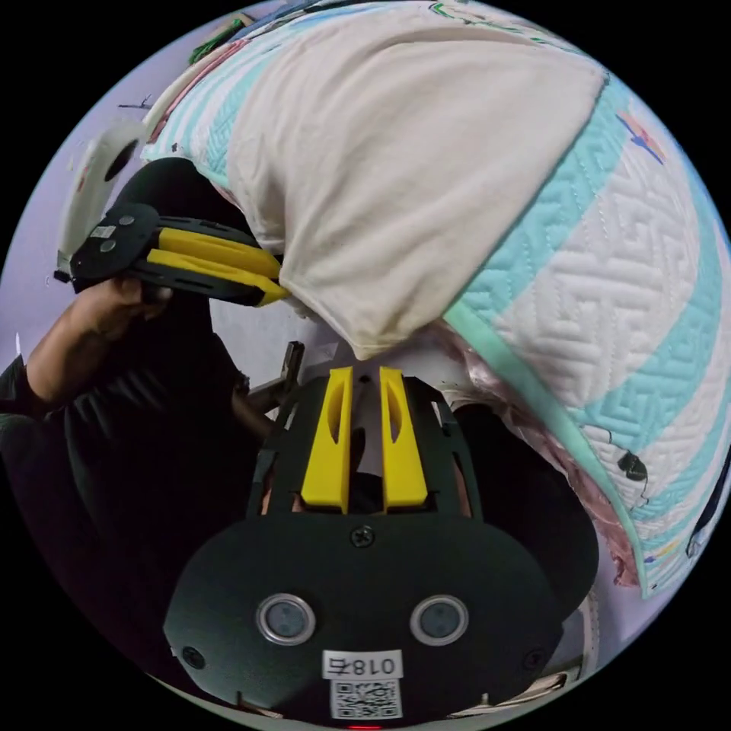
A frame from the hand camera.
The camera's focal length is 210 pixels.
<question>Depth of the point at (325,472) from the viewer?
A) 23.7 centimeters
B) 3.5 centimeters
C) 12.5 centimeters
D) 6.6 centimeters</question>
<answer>D)</answer>
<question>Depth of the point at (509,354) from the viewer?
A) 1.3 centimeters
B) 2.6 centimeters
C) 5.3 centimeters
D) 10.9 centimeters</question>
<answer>D)</answer>
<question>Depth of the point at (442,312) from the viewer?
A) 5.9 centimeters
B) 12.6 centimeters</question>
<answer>B)</answer>
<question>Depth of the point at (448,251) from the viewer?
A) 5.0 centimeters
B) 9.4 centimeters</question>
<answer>B)</answer>
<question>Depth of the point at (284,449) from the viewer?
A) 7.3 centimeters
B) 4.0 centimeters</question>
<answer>A)</answer>
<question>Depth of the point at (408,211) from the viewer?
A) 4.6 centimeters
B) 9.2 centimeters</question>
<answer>B)</answer>
